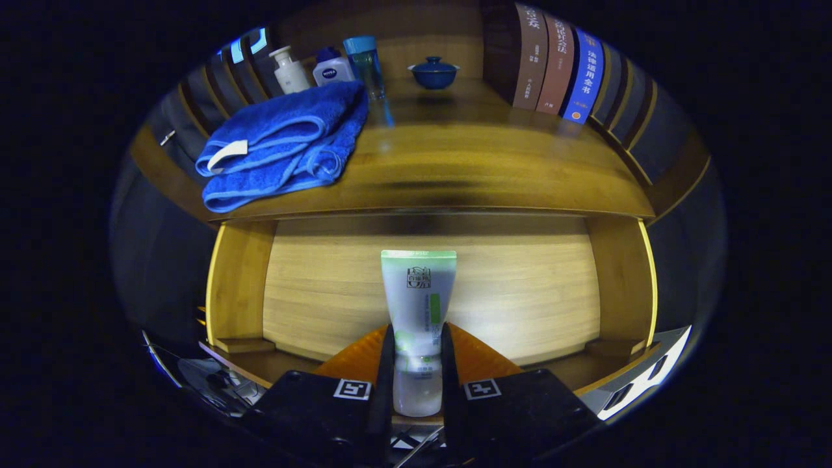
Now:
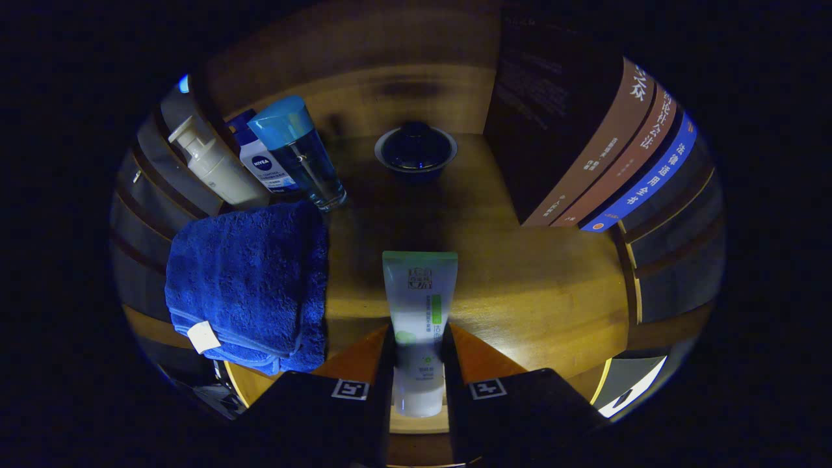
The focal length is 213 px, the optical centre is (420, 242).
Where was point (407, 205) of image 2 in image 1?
[427, 99]
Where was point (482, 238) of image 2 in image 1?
[483, 112]
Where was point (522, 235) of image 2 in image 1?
[514, 114]
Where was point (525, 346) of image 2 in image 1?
[535, 168]
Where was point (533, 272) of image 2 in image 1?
[527, 130]
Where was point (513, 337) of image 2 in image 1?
[520, 159]
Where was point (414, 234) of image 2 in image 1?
[432, 108]
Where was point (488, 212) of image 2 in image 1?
[486, 104]
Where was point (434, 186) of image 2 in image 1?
[447, 94]
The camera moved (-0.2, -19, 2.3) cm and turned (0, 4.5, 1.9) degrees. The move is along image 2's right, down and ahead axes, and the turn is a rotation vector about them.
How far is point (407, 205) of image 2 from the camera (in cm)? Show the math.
In image 1: (427, 99)
Lens distortion: too large to triangulate
Depth: about 21.3 cm
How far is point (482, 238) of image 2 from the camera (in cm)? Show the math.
In image 1: (483, 112)
Lens distortion: too large to triangulate
Depth: about 19.8 cm
